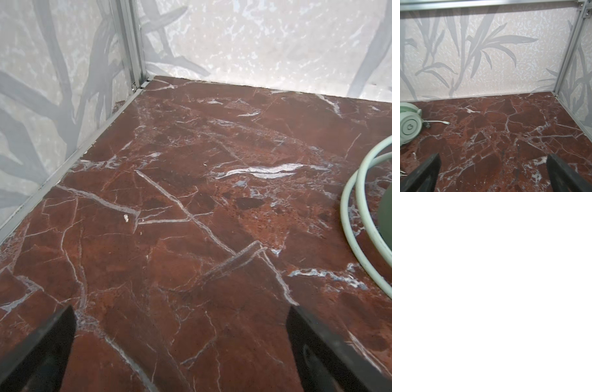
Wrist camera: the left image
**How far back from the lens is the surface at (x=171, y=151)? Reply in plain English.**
The depth of the surface at (x=171, y=151) is 27.2 cm.

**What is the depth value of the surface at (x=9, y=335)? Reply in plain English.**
By my estimate, the surface at (x=9, y=335) is 14.7 cm from the camera.

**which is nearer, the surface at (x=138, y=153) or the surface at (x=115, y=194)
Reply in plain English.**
Weighing the surface at (x=138, y=153) against the surface at (x=115, y=194) for camera distance, the nearer is the surface at (x=115, y=194).

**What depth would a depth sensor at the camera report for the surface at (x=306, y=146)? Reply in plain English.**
The range from the camera to the surface at (x=306, y=146) is 27.8 cm.

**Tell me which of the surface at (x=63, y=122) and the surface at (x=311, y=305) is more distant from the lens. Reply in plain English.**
Out of the surface at (x=63, y=122) and the surface at (x=311, y=305), the one further from the camera is the surface at (x=63, y=122).

